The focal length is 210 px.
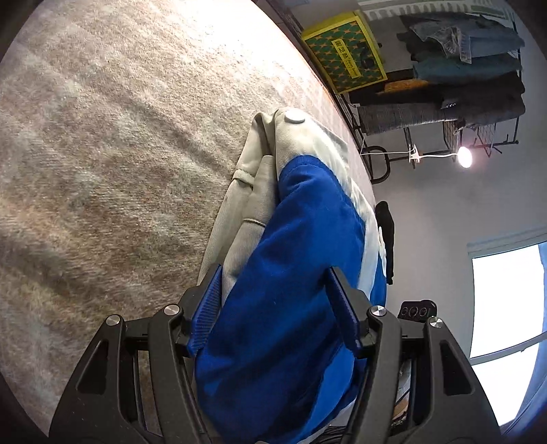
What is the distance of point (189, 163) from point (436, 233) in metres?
1.631

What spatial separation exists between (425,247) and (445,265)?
21.2cm

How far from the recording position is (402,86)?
70.9cm

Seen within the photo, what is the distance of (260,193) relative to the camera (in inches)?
5.58

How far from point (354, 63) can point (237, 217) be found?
3.049ft

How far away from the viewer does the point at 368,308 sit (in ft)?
0.262

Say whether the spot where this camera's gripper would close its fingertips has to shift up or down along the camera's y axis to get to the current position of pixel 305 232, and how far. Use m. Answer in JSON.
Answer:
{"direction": "up", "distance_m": 0.026}

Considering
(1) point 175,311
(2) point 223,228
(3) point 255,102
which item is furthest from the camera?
(3) point 255,102

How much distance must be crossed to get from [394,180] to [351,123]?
2.592 feet

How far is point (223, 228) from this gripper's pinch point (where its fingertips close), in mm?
43

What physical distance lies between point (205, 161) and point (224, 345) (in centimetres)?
11.8

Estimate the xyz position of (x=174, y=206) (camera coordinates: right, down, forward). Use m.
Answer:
(-0.060, -0.007, 0.118)

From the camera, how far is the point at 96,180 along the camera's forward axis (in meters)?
0.078

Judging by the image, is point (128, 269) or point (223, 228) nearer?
point (128, 269)

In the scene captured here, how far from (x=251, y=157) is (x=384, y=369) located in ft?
0.518

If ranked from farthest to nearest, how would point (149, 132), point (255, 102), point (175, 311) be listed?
point (255, 102) > point (149, 132) > point (175, 311)

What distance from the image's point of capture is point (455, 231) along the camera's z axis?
3.638 feet

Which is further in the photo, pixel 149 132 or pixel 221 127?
pixel 221 127

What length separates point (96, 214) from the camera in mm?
77

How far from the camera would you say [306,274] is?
0.362ft

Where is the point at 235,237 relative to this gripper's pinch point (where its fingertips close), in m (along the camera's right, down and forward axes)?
(-0.025, -0.022, 0.003)

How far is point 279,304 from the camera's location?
0.101 metres

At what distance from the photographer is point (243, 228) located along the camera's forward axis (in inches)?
5.17

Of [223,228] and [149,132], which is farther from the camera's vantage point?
[223,228]

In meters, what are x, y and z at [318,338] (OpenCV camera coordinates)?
(0.026, 0.071, 0.107)

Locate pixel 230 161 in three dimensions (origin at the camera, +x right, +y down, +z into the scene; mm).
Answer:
(-34, -44, 160)

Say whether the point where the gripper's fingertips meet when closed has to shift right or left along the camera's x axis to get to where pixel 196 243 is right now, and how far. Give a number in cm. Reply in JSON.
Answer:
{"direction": "left", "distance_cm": 4.9}
